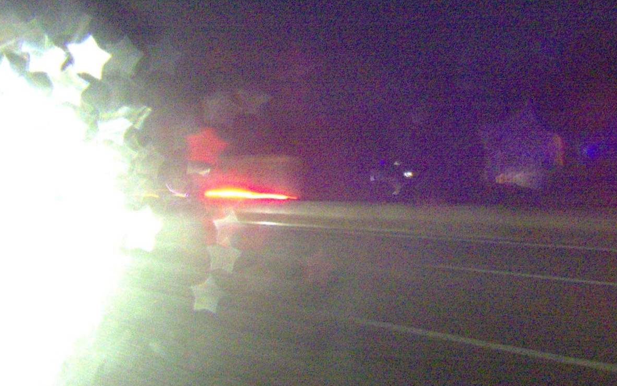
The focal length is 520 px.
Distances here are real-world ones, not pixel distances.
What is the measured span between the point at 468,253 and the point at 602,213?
3727 mm

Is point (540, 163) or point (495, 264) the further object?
point (540, 163)

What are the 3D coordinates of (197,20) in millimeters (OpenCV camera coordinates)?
(-354, -534, 1612)

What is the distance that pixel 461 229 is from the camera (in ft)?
44.7

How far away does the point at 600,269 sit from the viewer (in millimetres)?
8644

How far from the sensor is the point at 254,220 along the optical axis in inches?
686

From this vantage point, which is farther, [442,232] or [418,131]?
[418,131]

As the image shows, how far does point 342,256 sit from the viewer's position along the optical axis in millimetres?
10238

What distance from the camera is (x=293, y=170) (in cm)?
3724

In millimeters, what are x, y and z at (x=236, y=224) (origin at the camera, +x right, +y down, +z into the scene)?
(-2453, 1035, 17381)

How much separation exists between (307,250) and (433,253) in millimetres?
2489

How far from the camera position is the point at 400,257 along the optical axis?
9.91 m

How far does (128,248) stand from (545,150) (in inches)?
1361

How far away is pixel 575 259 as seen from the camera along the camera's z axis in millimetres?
9769

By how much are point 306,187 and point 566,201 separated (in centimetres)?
2452

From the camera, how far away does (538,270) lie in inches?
333

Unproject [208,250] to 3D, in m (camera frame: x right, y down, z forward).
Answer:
(-2.14, 1.19, 10.96)

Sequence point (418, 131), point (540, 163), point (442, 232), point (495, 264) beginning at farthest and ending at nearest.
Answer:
point (418, 131), point (540, 163), point (442, 232), point (495, 264)

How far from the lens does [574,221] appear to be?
1242 centimetres

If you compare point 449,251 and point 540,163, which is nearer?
point 449,251

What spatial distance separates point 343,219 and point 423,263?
6.47 meters

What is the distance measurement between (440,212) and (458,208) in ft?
1.53

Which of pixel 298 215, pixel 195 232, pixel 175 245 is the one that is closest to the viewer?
pixel 175 245
